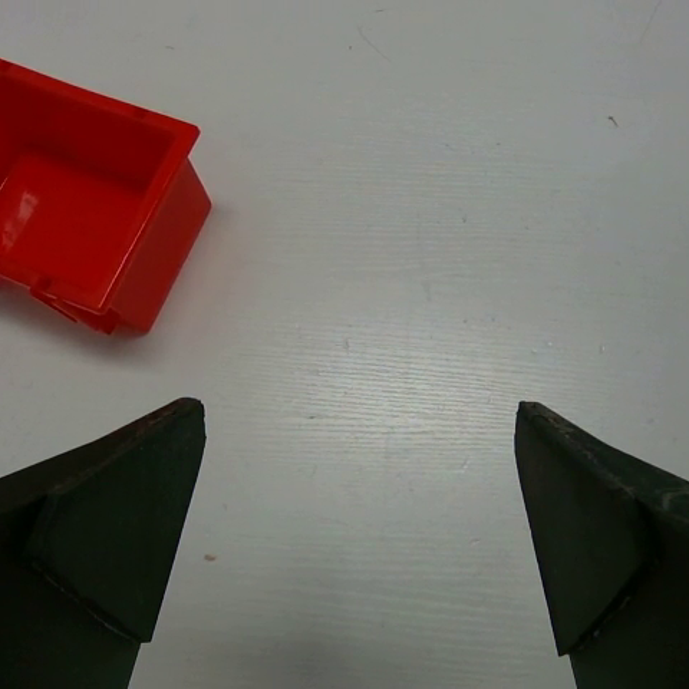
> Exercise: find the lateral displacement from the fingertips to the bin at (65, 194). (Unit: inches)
8 inches to the left
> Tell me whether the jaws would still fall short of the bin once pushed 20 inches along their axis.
nope
